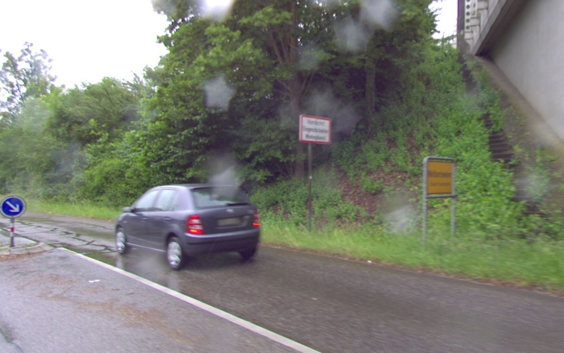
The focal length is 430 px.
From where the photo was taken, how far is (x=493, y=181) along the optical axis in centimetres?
936

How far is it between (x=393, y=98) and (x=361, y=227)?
1210cm

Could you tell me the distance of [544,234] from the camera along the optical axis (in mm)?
7261

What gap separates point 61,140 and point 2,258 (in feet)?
62.6

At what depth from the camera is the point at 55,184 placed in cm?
2742

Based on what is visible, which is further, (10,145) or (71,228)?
(10,145)

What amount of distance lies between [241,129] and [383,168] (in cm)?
737

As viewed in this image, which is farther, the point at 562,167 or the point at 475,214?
the point at 562,167

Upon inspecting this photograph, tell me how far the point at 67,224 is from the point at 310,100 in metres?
11.2

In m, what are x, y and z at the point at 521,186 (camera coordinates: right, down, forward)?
(5.68, 0.23, 9.65)

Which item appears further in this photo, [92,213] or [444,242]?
[92,213]

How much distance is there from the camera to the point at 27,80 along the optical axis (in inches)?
1598

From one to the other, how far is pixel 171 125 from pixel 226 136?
2.18 m

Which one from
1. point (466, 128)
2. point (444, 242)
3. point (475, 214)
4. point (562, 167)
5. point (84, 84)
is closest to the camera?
point (444, 242)

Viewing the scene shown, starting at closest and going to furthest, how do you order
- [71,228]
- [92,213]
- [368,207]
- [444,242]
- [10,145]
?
[444,242] < [368,207] < [71,228] < [92,213] < [10,145]

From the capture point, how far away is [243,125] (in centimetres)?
1574

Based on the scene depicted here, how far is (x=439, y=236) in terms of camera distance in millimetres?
8367

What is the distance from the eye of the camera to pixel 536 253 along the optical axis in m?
6.14

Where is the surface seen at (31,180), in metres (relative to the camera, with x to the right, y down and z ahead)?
(-18.02, 0.31, 33.07)

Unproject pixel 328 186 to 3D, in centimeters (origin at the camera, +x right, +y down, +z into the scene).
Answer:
(158, 34, 1439)

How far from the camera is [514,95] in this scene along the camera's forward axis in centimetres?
1593

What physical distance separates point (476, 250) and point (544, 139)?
671cm

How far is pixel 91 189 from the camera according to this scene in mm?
22394
